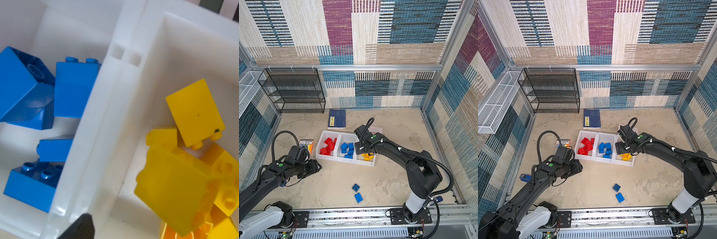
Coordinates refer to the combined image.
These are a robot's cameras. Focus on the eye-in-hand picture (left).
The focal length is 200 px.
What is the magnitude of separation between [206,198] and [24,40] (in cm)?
18.9

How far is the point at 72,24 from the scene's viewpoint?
0.20 m

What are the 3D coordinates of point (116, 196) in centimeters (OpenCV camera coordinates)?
(0.0, 6.1, 17.7)

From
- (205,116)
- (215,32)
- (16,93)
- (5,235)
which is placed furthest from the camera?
(5,235)

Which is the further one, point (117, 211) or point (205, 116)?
point (117, 211)

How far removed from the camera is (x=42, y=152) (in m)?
0.17

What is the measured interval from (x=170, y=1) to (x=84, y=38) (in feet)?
0.37

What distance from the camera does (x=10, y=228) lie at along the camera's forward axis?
0.17 metres

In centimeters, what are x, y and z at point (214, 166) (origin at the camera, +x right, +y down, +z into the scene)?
(6.6, 3.1, 12.6)

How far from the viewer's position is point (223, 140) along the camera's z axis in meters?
0.16

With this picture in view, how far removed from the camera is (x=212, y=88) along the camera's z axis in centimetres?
15.8

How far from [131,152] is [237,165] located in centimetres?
8.3

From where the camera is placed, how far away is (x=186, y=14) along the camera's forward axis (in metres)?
0.09

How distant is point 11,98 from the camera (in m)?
0.16

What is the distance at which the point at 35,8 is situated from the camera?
0.629 ft

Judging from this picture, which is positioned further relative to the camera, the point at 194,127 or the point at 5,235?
the point at 5,235

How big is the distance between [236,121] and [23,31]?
196 millimetres
